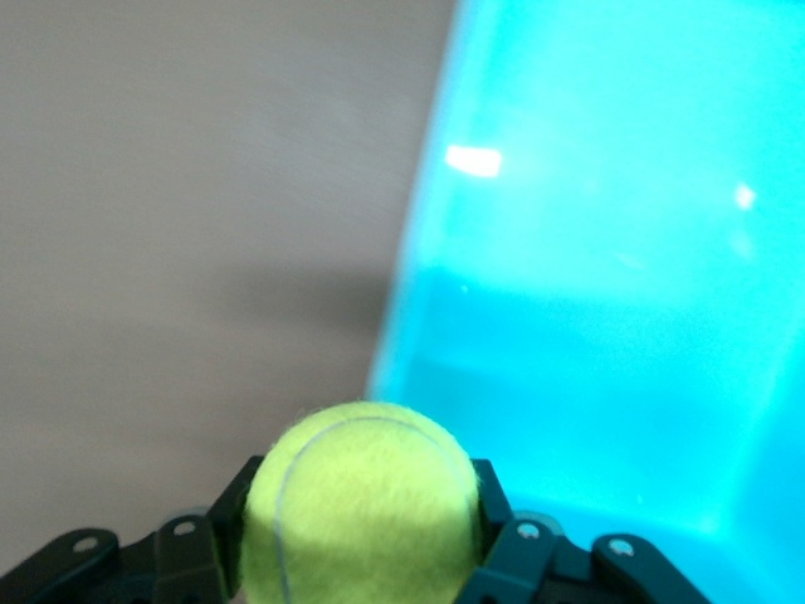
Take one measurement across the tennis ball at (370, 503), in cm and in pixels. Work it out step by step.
Physical size ≈ 6.1 cm
Edge pixels: (247, 503), (477, 503)
Size in the image = 477 - 247 = 230 px
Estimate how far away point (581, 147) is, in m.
0.26
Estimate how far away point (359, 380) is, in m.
0.28
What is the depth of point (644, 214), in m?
0.26
